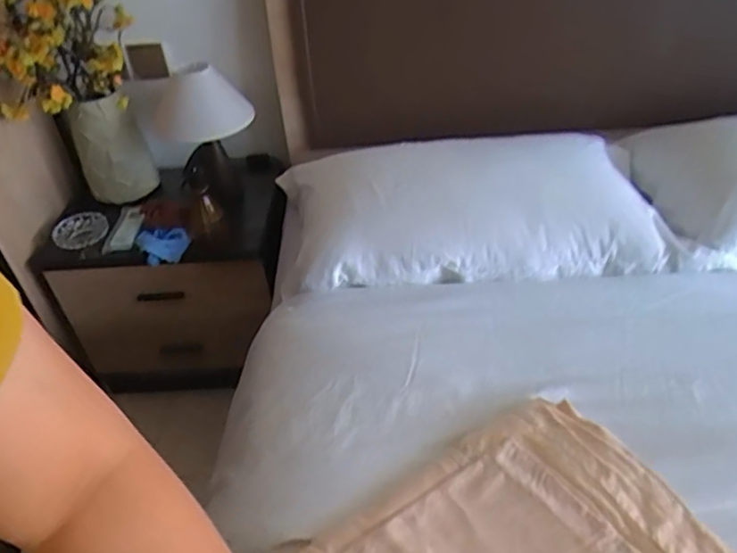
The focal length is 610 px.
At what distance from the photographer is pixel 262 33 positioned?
1.411 metres

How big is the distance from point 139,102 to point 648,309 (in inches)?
51.70

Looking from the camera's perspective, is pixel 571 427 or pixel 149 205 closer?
pixel 571 427

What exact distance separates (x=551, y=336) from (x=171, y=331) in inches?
37.20

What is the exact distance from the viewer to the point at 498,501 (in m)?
0.751

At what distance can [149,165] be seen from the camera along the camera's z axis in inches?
63.02

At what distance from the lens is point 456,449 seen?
0.819 meters

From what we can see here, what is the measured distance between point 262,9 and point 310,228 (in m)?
0.578

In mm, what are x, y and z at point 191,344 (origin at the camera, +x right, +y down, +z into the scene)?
(-449, 173, 1536)

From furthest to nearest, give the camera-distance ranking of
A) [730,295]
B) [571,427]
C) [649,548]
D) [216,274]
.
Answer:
[216,274]
[730,295]
[571,427]
[649,548]

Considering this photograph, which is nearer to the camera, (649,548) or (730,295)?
(649,548)

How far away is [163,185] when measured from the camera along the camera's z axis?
65.32 inches

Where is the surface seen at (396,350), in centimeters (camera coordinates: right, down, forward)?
(4.7, 12.4, 100.8)

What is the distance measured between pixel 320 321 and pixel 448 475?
39.5 cm

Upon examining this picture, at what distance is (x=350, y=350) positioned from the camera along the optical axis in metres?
1.021

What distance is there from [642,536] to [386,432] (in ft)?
1.143

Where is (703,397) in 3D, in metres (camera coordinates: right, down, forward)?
(0.494, 0.178, 0.894)

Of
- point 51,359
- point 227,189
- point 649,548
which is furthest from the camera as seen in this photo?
point 227,189

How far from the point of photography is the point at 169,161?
1.587 meters

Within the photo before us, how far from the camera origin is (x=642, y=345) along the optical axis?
98.9 centimetres

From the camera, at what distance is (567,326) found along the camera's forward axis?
104.2 centimetres

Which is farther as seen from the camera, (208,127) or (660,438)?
(208,127)

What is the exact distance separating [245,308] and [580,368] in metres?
0.785
